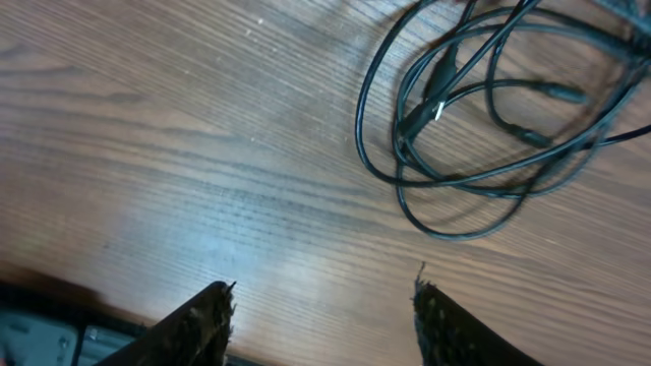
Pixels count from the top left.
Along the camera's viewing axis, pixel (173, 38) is 9 in out.
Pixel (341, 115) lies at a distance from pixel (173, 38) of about 5 in.
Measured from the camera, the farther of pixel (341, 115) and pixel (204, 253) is pixel (204, 253).
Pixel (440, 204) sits 10 in from the camera.
